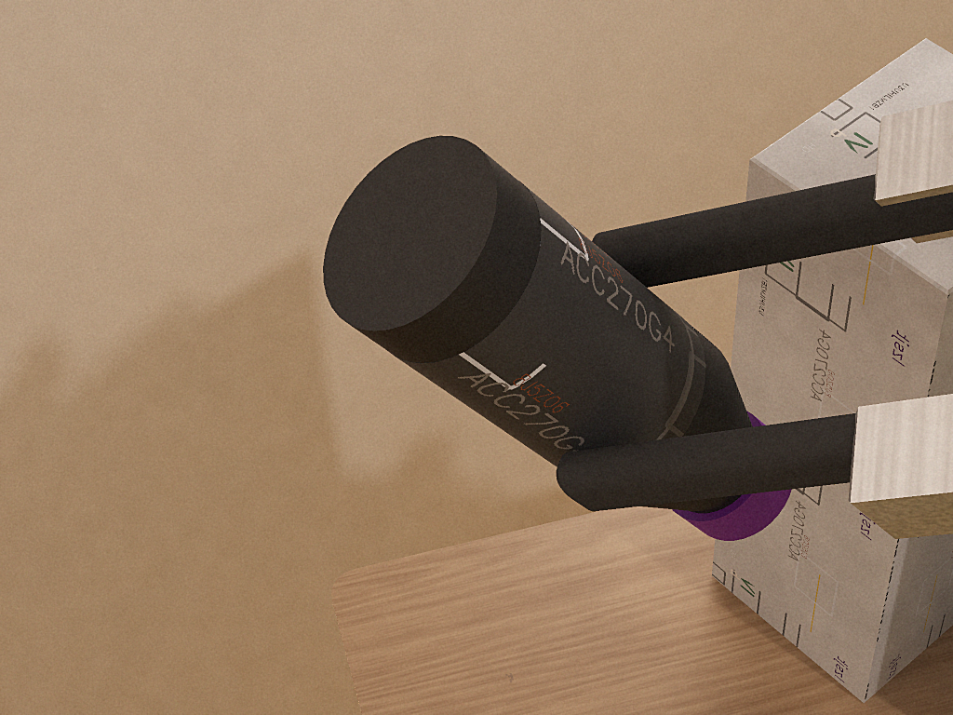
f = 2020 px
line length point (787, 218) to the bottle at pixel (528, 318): 6.3 centimeters.
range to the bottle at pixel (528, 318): 40.1 centimeters.
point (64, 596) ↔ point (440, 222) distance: 70.1 centimeters.
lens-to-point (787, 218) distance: 42.2 centimeters.
